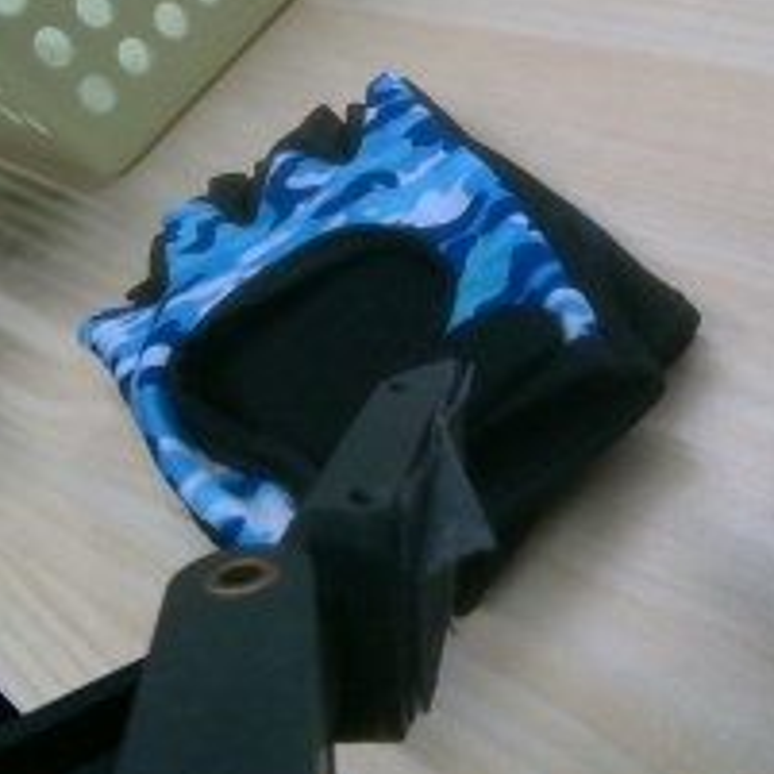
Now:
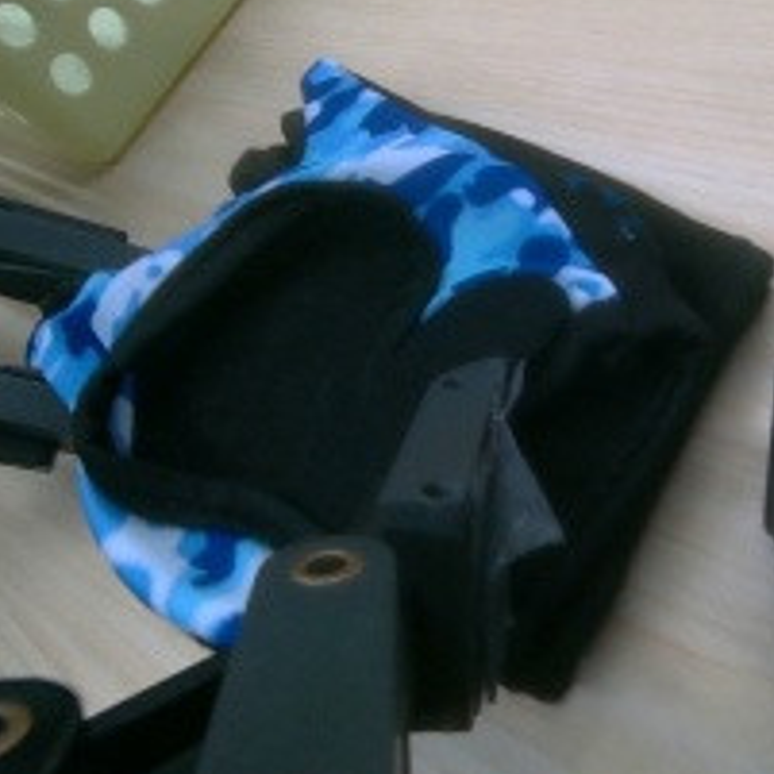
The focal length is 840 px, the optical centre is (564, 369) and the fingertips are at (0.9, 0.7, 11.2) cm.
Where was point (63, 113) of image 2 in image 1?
[84, 129]
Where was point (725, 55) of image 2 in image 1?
[685, 135]
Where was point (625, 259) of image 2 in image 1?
[597, 291]
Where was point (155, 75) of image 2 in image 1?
[170, 101]
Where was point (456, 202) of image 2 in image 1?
[464, 233]
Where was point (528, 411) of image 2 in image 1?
[506, 414]
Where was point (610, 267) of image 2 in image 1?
[588, 295]
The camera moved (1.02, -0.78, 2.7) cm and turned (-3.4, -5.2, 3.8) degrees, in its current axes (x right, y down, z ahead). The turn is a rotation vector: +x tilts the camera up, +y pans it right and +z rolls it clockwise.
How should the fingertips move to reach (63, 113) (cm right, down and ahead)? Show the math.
Match in image 1: (84, 129)
Lens distortion: small
Corrected for the turn = (84, 129) rotated by (3.4, 5.2, -3.8) degrees = (157, 116)
Shift in x = 157 - 63 = 94 px
Pixels from centre = 157 - 564 = -407 px
Depth = (focal length * move right - pixels from centre * move ahead) / shift = (840 * 1.02 - (-407) * 2.7) / 94 = (856.8 - (-1098.9)) / 94 = 1955.7 / 94 = 20.8 cm
Right of the camera = (x - centre x) * depth / focal length = (63 - 564) * 20.8 / 840 = -12.4 cm
Down from the camera = (y - centre y) * depth / focal length = (113 - 369) * 20.8 / 840 = -6.3 cm
From the fingertips = (right, down, depth) - fingertips = (-12.4, -6.3, 20.8) - (0.9, 0.7, 11.2) = (-13.3, -7.0, 9.6) cm
If I closed now, would that point be between the fingertips? no
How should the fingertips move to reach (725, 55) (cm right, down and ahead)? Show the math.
Match in image 1: (685, 135)
Lens distortion: small
Corrected for the turn = (685, 135) rotated by (3.4, 5.2, -3.8) degrees = (749, 65)
Shift in x = 749 - 725 = 24 px
Pixels from centre = 749 - 564 = 185 px
Depth = (focal length * move right - pixels from centre * move ahead) / shift = (840 * 1.02 - 185 * 2.7) / 24 = (856.8 - 499.5) / 24 = 357.3 / 24 = 14.9 cm
Right of the camera = (x - centre x) * depth / focal length = (725 - 564) * 14.9 / 840 = 2.9 cm
Down from the camera = (y - centre y) * depth / focal length = (55 - 369) * 14.9 / 840 = -5.6 cm
From the fingertips = (right, down, depth) - fingertips = (2.9, -5.6, 14.9) - (0.9, 0.7, 11.2) = (2.0, -6.3, 3.7) cm
If I closed now, would that point be between the fingertips? no
